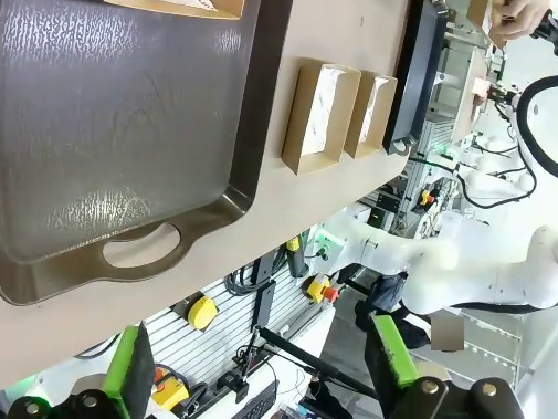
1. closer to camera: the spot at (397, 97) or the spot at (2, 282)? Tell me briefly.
The spot at (2, 282), I think.
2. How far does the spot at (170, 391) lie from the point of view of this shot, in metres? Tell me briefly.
I'd estimate 0.673m.
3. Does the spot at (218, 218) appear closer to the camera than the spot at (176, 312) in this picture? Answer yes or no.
yes
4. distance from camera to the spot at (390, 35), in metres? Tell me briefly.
It's roughly 0.681m from the lens.
